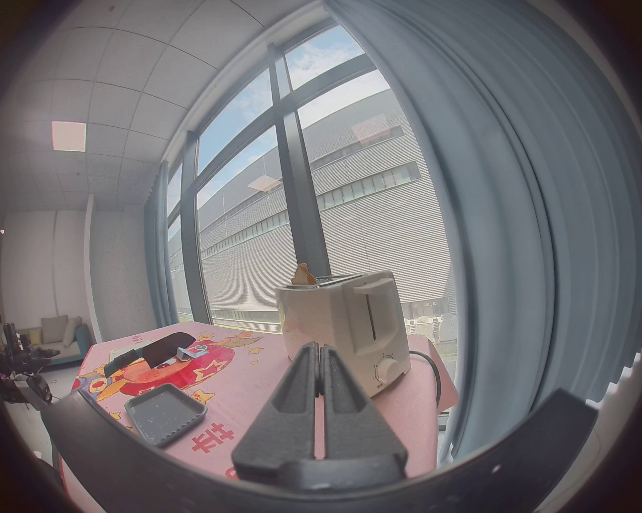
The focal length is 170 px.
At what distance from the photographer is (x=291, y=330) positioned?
264 millimetres

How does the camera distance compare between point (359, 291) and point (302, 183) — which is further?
point (302, 183)

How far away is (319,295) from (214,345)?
0.477 metres

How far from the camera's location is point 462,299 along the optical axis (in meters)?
0.375

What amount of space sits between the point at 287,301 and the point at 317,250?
1.638 ft

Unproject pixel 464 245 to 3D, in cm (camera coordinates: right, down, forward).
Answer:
(37.6, -2.9, 38.0)

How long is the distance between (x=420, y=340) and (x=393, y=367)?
15.6 centimetres

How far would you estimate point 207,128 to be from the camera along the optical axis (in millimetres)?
1450

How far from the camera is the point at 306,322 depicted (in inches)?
8.33

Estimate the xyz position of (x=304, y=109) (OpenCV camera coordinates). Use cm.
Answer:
(-9.7, -82.6, 79.5)

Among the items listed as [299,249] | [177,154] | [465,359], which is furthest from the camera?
[177,154]

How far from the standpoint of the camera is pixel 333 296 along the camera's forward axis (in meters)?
0.177

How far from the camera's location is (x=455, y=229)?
39.5 centimetres

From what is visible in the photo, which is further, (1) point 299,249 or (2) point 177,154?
(2) point 177,154

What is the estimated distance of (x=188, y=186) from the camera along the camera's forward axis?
1.497 metres

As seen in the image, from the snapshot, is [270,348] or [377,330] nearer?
[377,330]

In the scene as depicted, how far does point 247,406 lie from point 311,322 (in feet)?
0.552

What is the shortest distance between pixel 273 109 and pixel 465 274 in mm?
1254

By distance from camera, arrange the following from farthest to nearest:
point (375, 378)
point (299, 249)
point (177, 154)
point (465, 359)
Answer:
1. point (177, 154)
2. point (299, 249)
3. point (465, 359)
4. point (375, 378)

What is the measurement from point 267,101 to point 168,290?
88.34 inches

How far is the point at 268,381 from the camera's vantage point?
25.4cm

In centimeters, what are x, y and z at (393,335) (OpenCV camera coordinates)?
(9.2, 10.1, 20.3)

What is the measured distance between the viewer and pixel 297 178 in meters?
0.745
